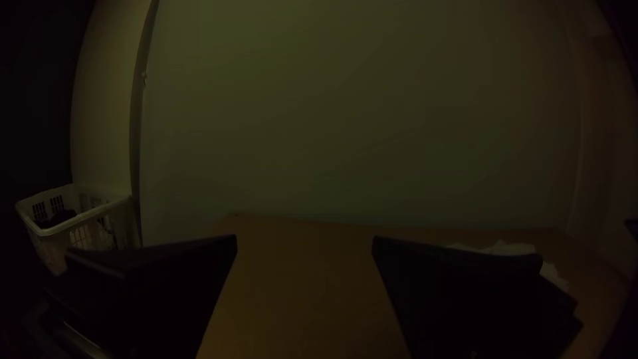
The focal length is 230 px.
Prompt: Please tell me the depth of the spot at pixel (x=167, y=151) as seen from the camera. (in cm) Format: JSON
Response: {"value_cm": 58.7}

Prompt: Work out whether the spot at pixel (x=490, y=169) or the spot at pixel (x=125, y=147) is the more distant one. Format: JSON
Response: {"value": "spot at pixel (x=125, y=147)"}

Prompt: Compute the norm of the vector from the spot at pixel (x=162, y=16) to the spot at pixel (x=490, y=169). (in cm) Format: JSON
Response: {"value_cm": 116.3}

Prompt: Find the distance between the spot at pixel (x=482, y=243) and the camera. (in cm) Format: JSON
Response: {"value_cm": 41.8}

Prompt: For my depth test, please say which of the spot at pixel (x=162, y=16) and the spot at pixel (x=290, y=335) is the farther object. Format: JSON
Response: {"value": "spot at pixel (x=162, y=16)"}

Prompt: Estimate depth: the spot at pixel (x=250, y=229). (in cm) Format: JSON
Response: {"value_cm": 48.0}

